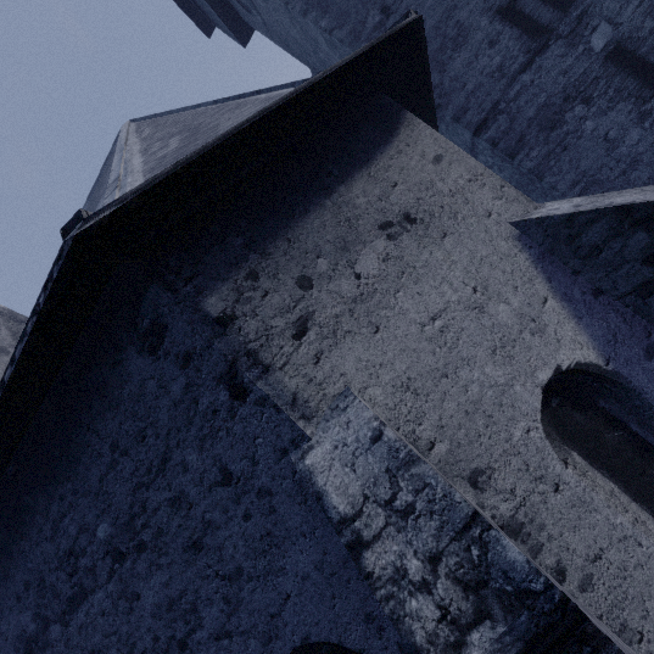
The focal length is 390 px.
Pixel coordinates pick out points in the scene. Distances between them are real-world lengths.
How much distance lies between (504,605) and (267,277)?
2654 millimetres

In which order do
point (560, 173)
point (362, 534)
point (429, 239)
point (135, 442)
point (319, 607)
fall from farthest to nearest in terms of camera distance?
1. point (560, 173)
2. point (429, 239)
3. point (135, 442)
4. point (319, 607)
5. point (362, 534)

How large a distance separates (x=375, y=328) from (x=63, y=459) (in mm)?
3314

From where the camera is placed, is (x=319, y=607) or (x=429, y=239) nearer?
(x=319, y=607)

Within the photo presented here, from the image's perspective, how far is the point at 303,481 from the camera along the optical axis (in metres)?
2.90

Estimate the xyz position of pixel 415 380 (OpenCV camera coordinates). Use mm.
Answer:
(703, 437, 3156)

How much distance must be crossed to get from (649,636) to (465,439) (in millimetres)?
1682

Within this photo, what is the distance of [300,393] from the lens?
2.97 meters

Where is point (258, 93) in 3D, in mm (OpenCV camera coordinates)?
(-941, -3150, 5333)

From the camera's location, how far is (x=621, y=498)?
122 inches

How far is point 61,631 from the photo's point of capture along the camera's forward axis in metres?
3.98

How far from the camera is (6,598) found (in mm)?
4235

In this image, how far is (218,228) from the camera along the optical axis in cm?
347

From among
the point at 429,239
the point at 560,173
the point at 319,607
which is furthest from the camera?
the point at 560,173

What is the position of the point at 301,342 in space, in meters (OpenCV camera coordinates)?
(-0.22, 0.13, 3.14)

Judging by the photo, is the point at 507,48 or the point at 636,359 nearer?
the point at 636,359

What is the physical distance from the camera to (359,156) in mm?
4058

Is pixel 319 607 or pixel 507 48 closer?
pixel 319 607

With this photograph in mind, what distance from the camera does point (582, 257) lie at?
12.3 feet

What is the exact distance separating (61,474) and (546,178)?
7331 millimetres

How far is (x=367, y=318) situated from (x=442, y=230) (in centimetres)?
125

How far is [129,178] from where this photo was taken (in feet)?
14.2

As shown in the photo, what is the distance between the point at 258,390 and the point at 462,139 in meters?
6.04
